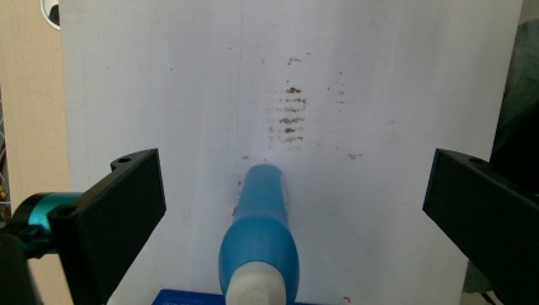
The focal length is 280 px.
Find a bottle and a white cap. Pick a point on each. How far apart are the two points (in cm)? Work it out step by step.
Bottle: pixel (258, 261), depth ≈ 15.8 cm
White cap: pixel (257, 289), depth ≈ 13.8 cm
Gap across the image ≈ 0.6 cm
Depth gap = 15.8 - 13.8 = 2.0 cm
Distance = √(gap across the image² + depth gap²) = √(0.6² + 2.0²) = 2.1 cm
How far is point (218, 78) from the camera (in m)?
0.313
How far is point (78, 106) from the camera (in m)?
0.322
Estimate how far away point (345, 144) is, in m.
0.324
